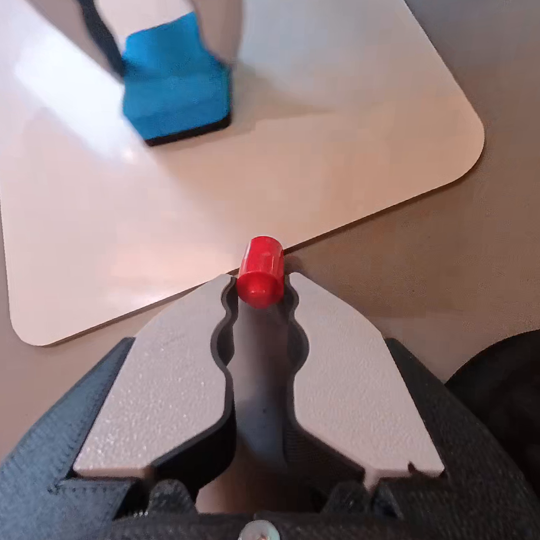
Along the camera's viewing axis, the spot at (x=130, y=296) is 0.161 m out.
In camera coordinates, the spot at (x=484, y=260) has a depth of 0.134 m.
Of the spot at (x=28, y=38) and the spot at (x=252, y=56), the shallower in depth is the spot at (x=252, y=56).
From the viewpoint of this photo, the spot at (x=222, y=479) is 0.128 m away.
